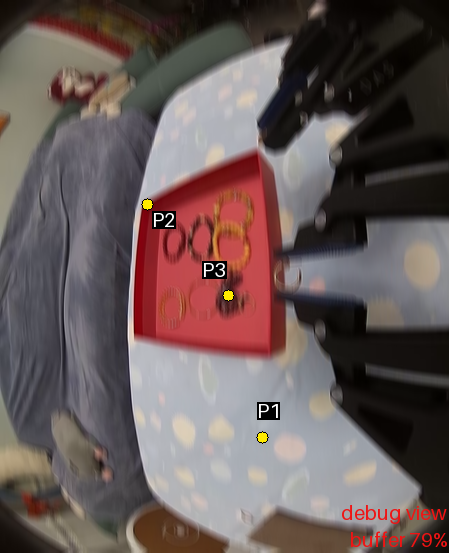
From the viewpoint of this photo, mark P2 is 36.3 cm away.
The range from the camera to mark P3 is 27.7 cm.
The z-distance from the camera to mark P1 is 22.2 cm.
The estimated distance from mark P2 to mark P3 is 23.3 cm.
